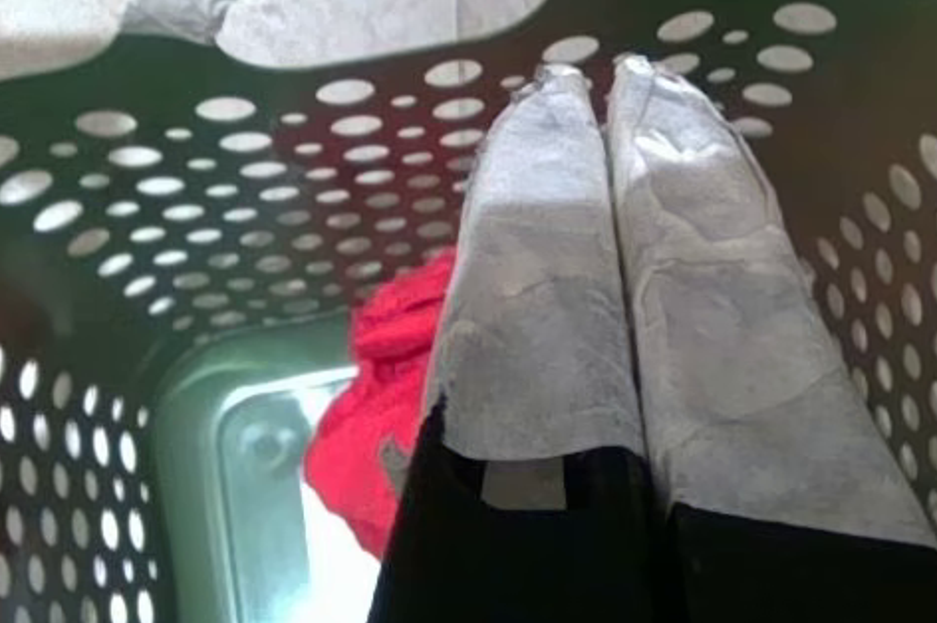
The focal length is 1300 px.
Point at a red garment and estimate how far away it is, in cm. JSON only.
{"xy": [372, 419], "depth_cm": 59.6}
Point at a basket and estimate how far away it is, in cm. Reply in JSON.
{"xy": [88, 256], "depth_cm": 50.2}
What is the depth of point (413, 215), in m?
0.55
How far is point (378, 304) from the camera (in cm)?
58.9
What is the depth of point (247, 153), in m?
0.46
